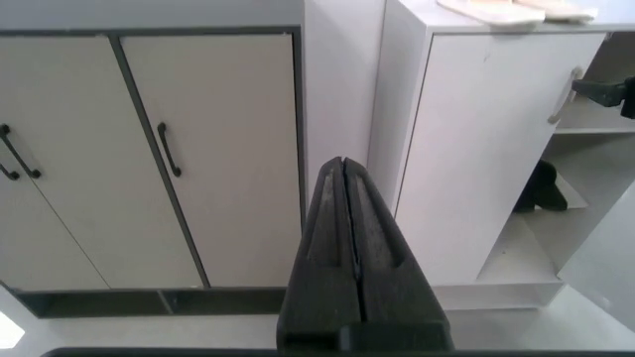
(1) Which of the point at (248,126) and the point at (592,191) is at the front, depth-wise? Answer in JSON.
Solution: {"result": "point at (248,126)"}
(2) Estimate the real-world distance between the point at (592,191) and the point at (248,126). Answer in mm. No need to be exact. Answer in JSON.
Solution: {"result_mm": 877}
(3) Is the point at (466,122) or is the point at (209,262) the farther one from the camera? Answer in JSON.
Solution: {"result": "point at (209,262)"}
(4) Tell me the distance from the viewpoint to the point at (584,117). Answer in mm. No need to be exact. Answer in JSON.
Solution: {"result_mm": 697}
(5) How far is the point at (555,152) from me, looking through this camera (mm)? No need to be exact. Answer in JSON.
Solution: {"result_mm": 933}
